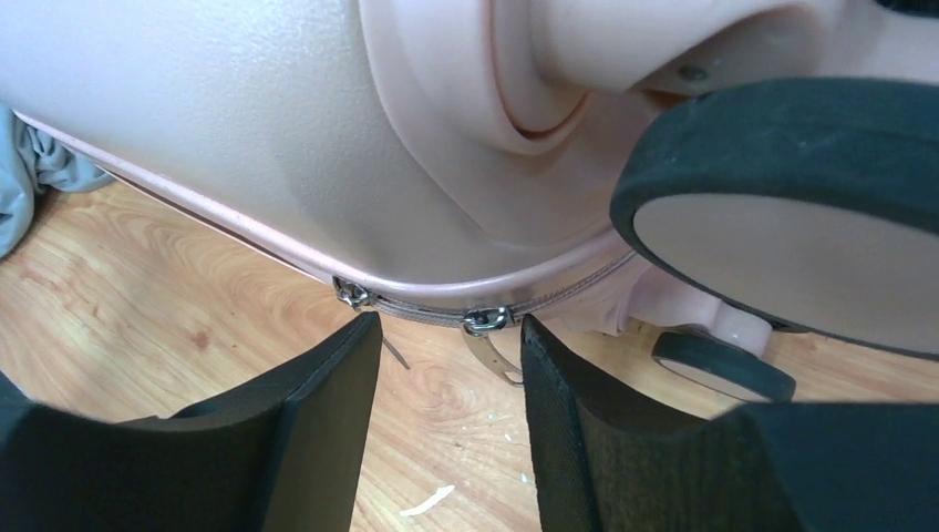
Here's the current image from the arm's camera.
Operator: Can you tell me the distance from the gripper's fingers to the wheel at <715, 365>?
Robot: About 11.1 centimeters.
